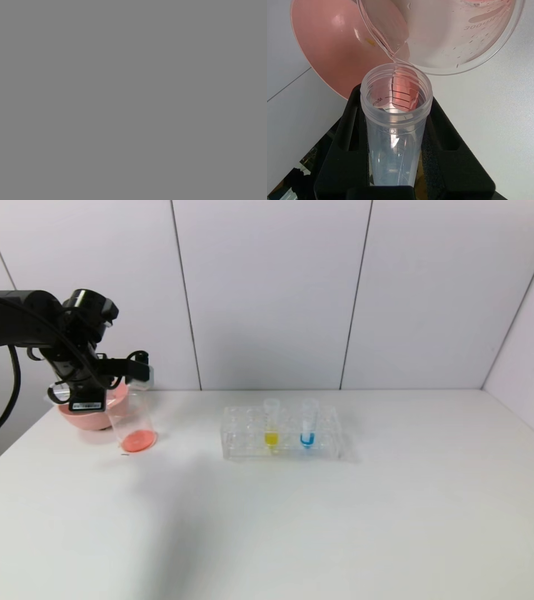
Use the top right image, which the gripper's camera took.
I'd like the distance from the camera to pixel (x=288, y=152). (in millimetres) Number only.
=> 559
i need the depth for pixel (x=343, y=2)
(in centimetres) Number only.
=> 22.4
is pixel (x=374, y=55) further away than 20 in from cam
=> nope
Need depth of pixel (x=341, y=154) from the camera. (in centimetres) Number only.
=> 7.2
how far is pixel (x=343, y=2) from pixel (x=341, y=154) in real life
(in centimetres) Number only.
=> 20.8
